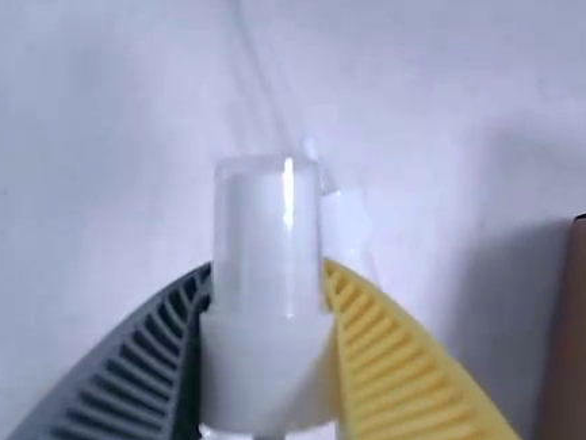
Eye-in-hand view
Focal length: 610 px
In terms of distance to the camera, which is greater: point (516,220) or point (470,424)?
(A) point (516,220) (B) point (470,424)
(A) point (516,220)
In terms of distance to the camera, which is greater: point (99,401) or point (543,276)?
(A) point (99,401) (B) point (543,276)
(B) point (543,276)
Find the distance between point (559,201) and point (99,401).
(A) 174 millimetres (B) 60 millimetres (C) 102 millimetres
(A) 174 millimetres
